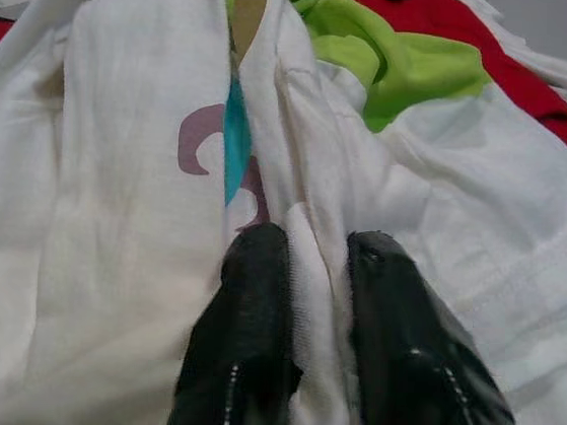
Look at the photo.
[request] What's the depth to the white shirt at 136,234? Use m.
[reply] 0.108 metres
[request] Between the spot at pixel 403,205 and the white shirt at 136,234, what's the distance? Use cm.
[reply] 7.5 centimetres
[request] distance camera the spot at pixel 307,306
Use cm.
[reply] 8.1 centimetres
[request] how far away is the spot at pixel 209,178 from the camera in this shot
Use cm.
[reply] 11.4 centimetres
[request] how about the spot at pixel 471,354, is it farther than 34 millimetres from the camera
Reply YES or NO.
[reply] YES
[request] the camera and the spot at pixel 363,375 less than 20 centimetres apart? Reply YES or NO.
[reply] YES
